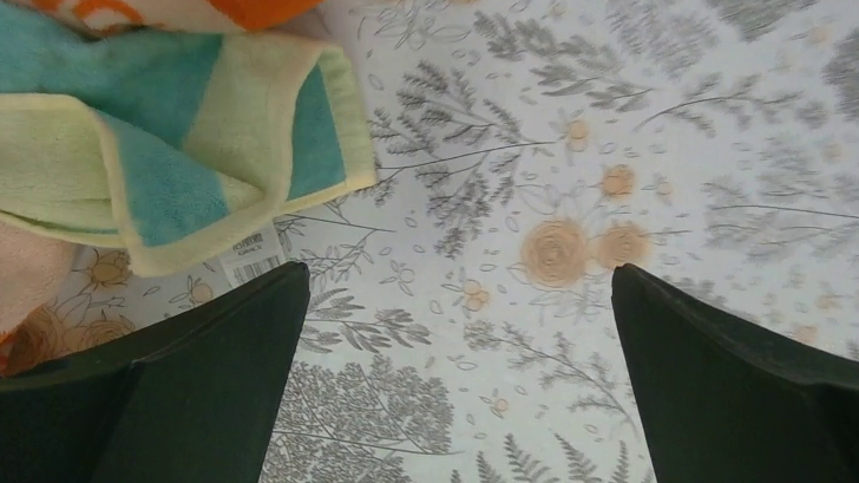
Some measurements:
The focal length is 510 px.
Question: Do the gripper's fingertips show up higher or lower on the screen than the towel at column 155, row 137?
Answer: Lower.

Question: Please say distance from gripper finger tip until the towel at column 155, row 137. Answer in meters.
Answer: 0.170 m.

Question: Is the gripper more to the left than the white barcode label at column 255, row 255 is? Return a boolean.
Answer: False

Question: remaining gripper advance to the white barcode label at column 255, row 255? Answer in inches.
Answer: 2.7 in.

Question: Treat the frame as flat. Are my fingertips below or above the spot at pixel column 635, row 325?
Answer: Above.

